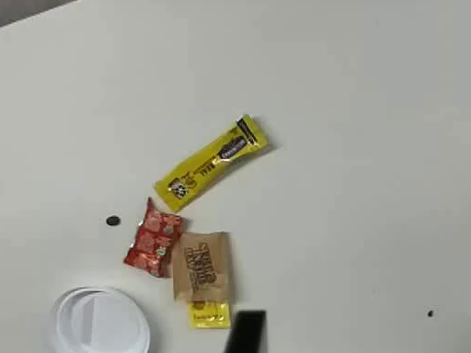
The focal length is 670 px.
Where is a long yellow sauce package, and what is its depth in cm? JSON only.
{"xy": [212, 164], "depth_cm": 54.5}
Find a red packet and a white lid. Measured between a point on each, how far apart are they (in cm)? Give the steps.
Red packet: pixel (155, 242), depth ≈ 57.7 cm
White lid: pixel (102, 331), depth ≈ 62.2 cm
Difference across the image ≈ 10.2 cm
Depth difference = 62.2 − 57.7 = 4.5 cm
Straight-line distance = √(difference across the image² + depth difference²) = √(10.2² + 4.5²) = 11.1 cm
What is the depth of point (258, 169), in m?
0.55
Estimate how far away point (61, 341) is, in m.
0.62
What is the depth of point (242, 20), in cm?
51.2
